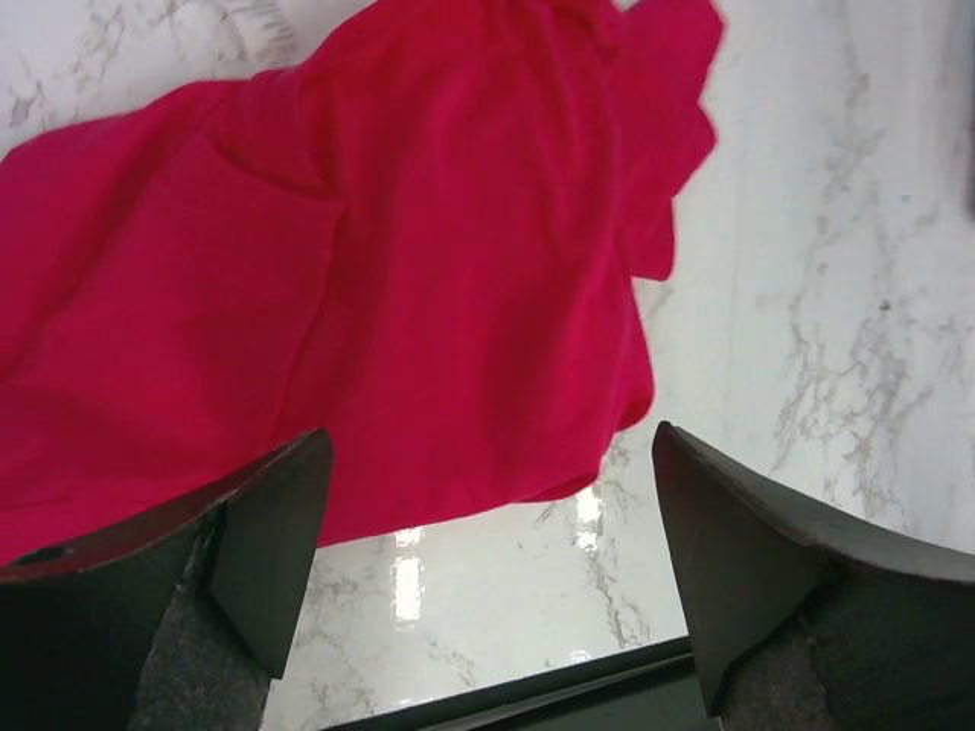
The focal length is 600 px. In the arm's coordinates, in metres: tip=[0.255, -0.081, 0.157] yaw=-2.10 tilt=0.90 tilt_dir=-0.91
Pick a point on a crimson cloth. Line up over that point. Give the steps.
Crimson cloth: pixel (381, 242)
Spot straight below the gripper: (375, 396)
Gap right in the picture ≈ 0.003 m
Gap up in the picture ≈ 0.066 m
Picture right, in the arm's axes = (cos(yaw), sin(yaw)) = (cos(-2.10), sin(-2.10)) = (-0.505, -0.863)
Picture up, in the arm's axes = (-sin(yaw), cos(yaw)) = (0.863, -0.505)
Move = gap right × picture right + gap up × picture up = 0.003 × (-0.505, -0.863) + 0.066 × (0.863, -0.505) = (0.055, -0.036) m
New position = tip + move = (0.255, -0.081) + (0.055, -0.036) = (0.310, -0.117) m
Distance to move = √(0.055² + (-0.036)²) = 0.066 m
Lined up to begin with (within 0.02 m)? 0.066 ≥ 0.02, so no
